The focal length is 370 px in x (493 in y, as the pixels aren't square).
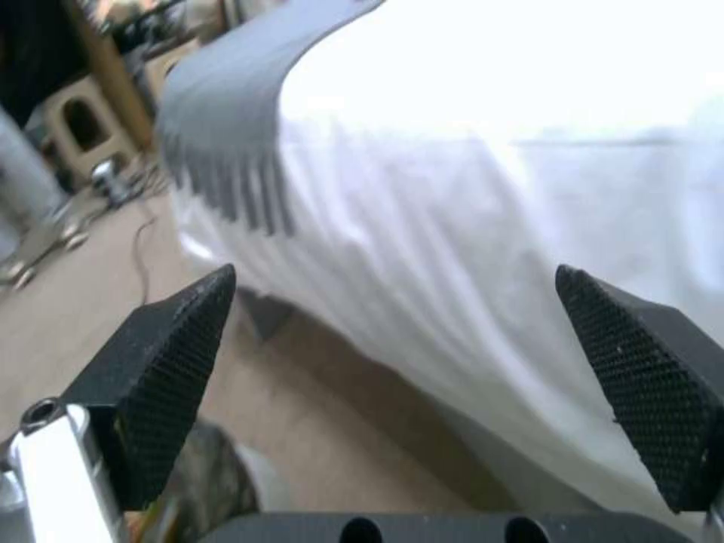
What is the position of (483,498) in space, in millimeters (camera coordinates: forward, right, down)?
(604, 194, 285)

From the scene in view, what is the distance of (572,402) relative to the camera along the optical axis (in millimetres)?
306

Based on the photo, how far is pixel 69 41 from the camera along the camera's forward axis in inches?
68.59

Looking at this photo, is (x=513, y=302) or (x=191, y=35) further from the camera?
(x=191, y=35)

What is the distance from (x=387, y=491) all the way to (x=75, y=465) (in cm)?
66.5

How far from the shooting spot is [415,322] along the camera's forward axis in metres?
0.406

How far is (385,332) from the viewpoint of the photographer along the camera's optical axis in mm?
456

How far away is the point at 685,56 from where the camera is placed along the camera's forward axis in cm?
20.2

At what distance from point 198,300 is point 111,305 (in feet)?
4.832

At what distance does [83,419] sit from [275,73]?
442 millimetres

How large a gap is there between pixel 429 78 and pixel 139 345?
0.288 m

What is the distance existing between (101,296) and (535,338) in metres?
1.533

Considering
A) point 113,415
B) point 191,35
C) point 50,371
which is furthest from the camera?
point 191,35

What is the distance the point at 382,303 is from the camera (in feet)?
1.412

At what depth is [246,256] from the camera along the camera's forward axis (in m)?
0.598

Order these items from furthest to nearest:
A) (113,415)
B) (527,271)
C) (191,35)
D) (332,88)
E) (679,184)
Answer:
(191,35) > (332,88) > (527,271) > (679,184) > (113,415)

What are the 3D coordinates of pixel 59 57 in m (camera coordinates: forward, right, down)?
(1.732, -1.465, -0.750)

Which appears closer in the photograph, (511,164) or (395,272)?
(511,164)

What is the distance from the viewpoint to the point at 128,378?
7.3 cm

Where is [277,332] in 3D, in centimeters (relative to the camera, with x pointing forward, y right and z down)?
(98.7, -24.0, 13.0)

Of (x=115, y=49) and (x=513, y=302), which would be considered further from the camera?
(x=115, y=49)

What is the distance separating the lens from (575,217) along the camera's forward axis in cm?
24.6

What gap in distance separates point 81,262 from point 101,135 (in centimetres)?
65.8
